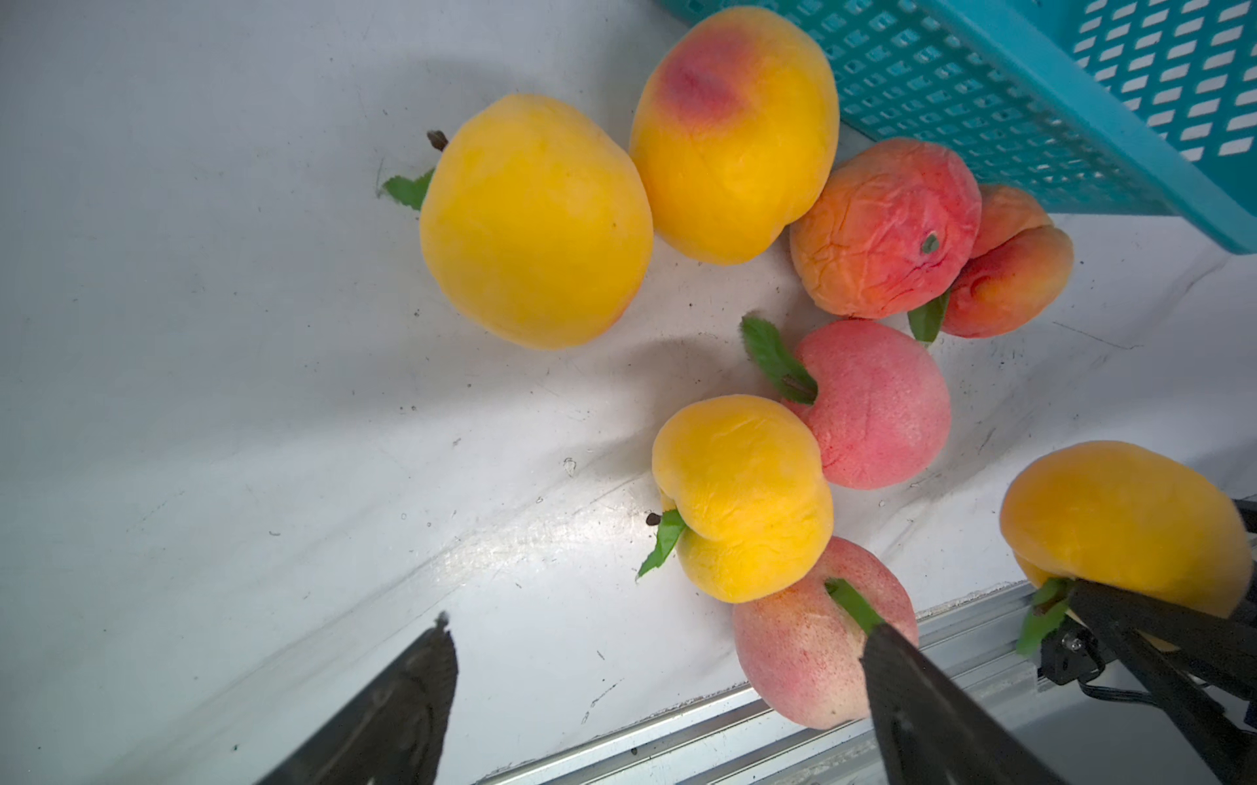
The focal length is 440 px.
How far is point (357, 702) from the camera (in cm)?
7.2
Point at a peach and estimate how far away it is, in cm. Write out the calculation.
Location: (801, 639)
Endpoints: (757, 691), (904, 589)
Size in the image = √((904 - 757)² + (691 - 589)²) = 179 px
Physical size ≈ 7.7 cm
Distance from the camera = focal length · physical size / size in the image = 440 · 7.7 / 179 = 18.9 cm
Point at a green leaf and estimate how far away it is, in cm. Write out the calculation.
Location: (779, 364)
Endpoints: (744, 316), (809, 404)
Size in the image = √((809 - 744)² + (404 - 316)²) = 109 px
Physical size ≈ 5.3 cm
Distance from the camera = focal length · physical size / size in the image = 440 · 5.3 / 109 = 21.4 cm
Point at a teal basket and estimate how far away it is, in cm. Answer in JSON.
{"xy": [1093, 102], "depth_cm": 13.6}
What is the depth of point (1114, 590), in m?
0.175
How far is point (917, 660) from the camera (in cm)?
7.9
